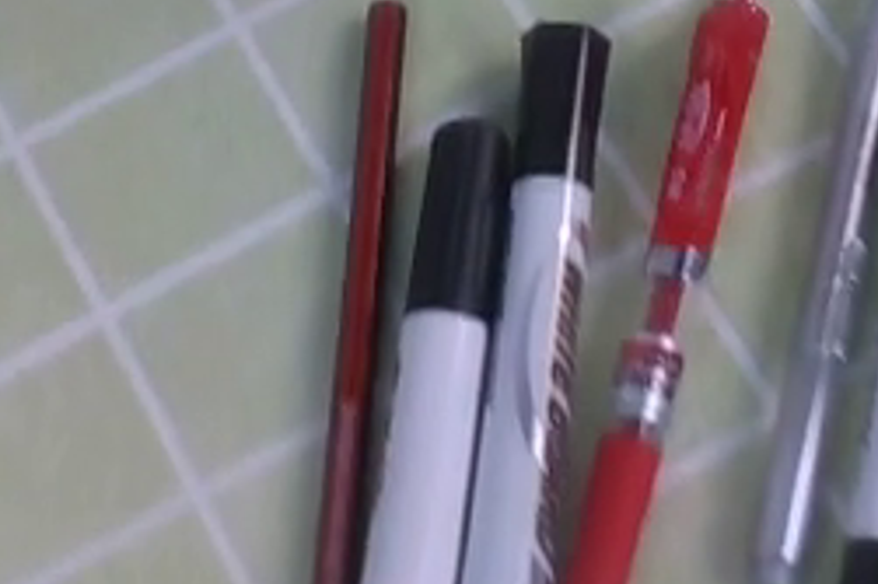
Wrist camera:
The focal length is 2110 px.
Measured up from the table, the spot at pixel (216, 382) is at 0 millimeters.
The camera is 365 millimeters above the table.
